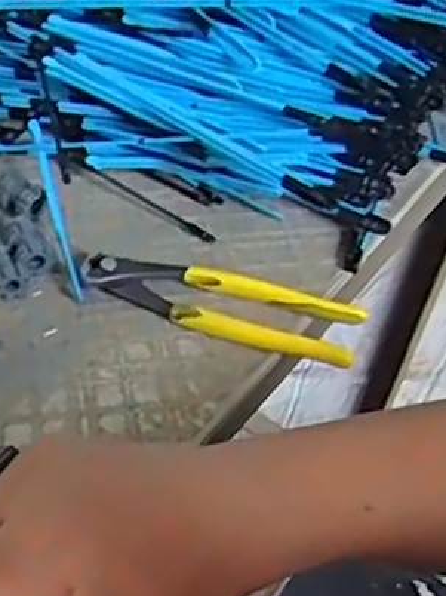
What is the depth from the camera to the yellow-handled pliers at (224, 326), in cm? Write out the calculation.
Edges: (85, 280), (354, 357)
Actual size across the view ≈ 16.2 cm
Apparent size = √((354 − 85)² + (357 − 280)²) = 280 px
Focal length ≈ 860 px
Depth = focal length × actual size / apparent size = 860 × 16.2 / 280 = 49.8 cm
